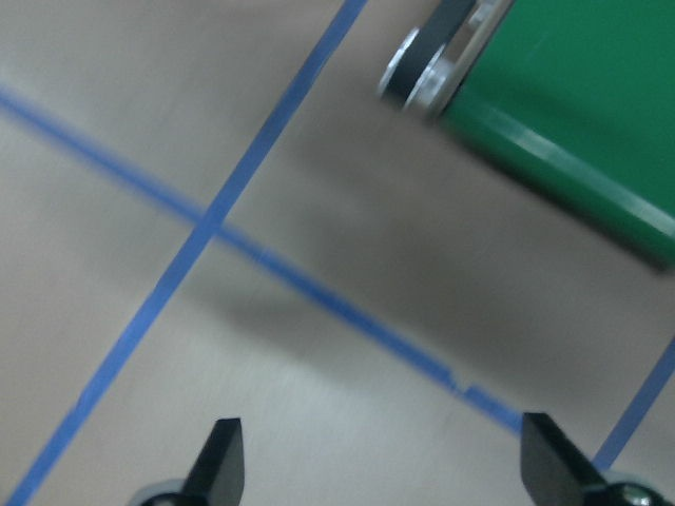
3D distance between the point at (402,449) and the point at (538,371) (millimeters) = 81
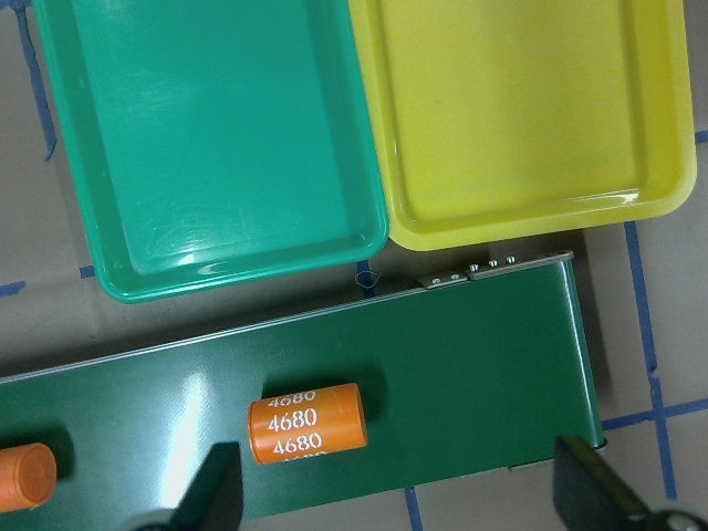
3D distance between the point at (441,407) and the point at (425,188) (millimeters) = 184
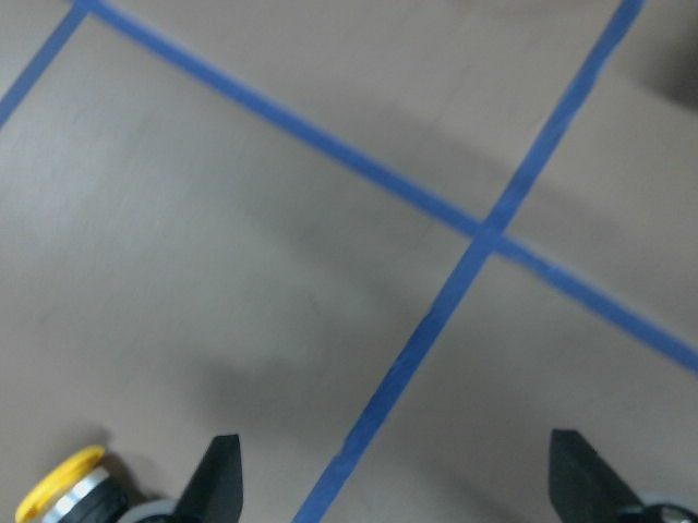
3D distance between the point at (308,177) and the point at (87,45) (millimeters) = 137
